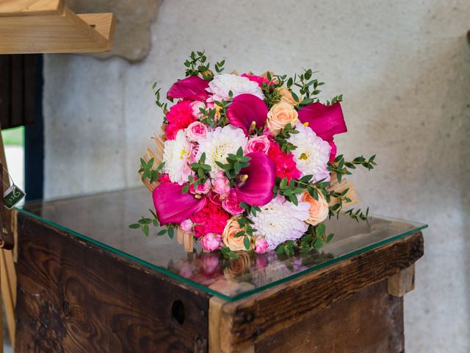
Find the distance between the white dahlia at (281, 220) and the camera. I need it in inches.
40.8
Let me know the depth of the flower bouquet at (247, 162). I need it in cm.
99.7
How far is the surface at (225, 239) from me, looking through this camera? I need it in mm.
1051
